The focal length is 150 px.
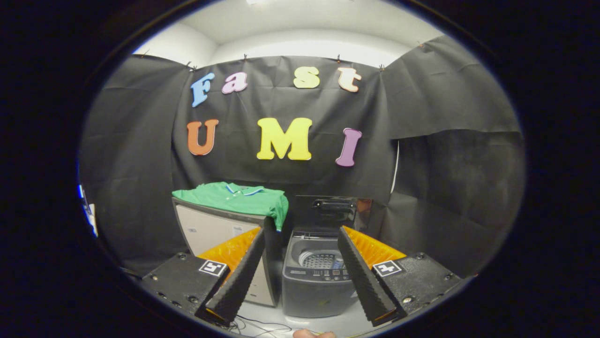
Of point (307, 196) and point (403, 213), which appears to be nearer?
point (307, 196)

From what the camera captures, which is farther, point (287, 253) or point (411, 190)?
point (411, 190)

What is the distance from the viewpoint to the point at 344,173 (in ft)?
3.363

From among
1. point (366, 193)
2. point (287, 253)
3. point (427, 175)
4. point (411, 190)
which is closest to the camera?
point (287, 253)

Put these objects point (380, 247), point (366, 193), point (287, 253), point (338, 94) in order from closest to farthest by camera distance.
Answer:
point (380, 247) < point (287, 253) < point (338, 94) < point (366, 193)

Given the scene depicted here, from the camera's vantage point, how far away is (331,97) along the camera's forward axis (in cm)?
88.7

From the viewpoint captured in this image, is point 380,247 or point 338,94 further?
point 338,94

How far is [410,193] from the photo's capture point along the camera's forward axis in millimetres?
757

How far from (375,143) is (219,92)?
48.52 inches

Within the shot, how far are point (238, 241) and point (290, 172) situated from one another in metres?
0.891

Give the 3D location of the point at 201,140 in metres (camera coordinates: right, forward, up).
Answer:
(-0.777, 0.951, 0.301)

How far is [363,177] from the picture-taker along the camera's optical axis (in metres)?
1.003

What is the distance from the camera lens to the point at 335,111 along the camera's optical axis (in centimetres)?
91.1

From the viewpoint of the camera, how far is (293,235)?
67.9 cm

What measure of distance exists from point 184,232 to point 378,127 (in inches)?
49.64

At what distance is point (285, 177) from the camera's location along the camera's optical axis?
39.76 inches

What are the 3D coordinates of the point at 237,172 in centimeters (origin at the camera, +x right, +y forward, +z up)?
(-46.2, 100.8, 2.2)

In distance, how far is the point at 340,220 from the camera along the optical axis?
0.658m

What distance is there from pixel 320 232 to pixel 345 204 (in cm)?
19.8

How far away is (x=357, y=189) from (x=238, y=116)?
1009 mm

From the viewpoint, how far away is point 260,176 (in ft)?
3.317

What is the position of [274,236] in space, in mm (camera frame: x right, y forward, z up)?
(-102, 488, -242)

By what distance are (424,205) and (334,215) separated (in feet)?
1.690
